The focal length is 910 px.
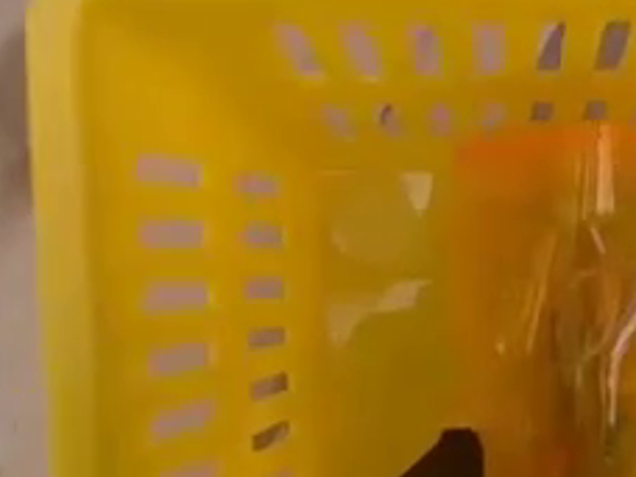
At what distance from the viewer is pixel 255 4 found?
3.71 inches

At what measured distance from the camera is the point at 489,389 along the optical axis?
121 mm

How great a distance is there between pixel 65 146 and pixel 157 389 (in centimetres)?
2.9

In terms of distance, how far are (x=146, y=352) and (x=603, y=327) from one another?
0.055 metres

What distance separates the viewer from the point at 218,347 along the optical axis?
0.120 metres

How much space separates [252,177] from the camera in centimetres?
12.7

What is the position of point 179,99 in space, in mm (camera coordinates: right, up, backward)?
(-15, 15, -110)

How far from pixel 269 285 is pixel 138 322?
0.032m

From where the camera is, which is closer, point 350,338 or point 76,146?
point 76,146

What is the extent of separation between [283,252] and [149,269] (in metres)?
0.034

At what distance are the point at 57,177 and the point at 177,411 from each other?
31mm

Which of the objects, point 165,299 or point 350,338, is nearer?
point 165,299

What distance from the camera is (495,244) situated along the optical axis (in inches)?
4.82

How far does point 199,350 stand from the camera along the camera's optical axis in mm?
116

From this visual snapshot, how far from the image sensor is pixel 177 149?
0.110 metres

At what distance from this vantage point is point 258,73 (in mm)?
111

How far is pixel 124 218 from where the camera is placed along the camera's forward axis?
0.101 metres

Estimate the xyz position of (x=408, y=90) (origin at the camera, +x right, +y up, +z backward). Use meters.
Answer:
(0.011, 0.018, -0.113)

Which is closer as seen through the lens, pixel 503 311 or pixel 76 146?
pixel 76 146

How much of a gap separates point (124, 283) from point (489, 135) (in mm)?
52

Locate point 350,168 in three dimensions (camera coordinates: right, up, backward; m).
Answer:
(0.005, 0.010, -0.139)
